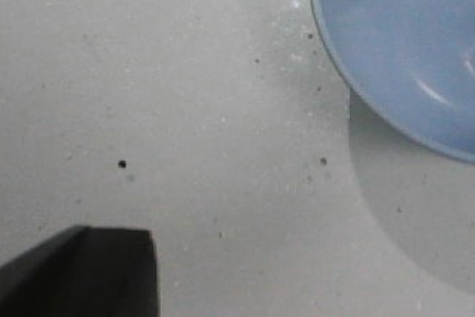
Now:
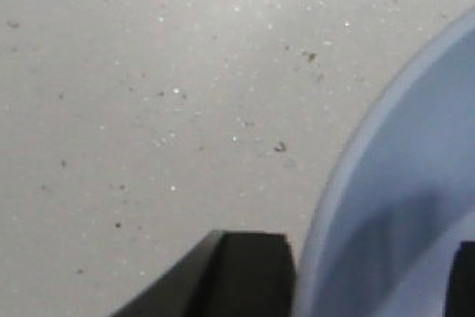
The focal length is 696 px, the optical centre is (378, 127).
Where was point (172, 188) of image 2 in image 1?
out of view
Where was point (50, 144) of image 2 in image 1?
out of view
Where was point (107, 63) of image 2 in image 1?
out of view
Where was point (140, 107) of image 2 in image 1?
out of view
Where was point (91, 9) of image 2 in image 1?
out of view
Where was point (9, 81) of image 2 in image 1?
out of view
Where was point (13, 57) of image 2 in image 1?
out of view
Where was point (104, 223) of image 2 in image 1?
out of view
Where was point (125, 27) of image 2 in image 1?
out of view
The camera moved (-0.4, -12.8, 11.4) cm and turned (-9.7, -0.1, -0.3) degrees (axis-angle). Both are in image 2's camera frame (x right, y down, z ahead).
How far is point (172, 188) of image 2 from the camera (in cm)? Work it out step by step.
Match in image 1: out of view, so can't triangulate
Depth by eye ~ 16.6 cm
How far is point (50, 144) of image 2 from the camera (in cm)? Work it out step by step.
Match in image 1: out of view, so can't triangulate
Depth by eye ~ 16.7 cm
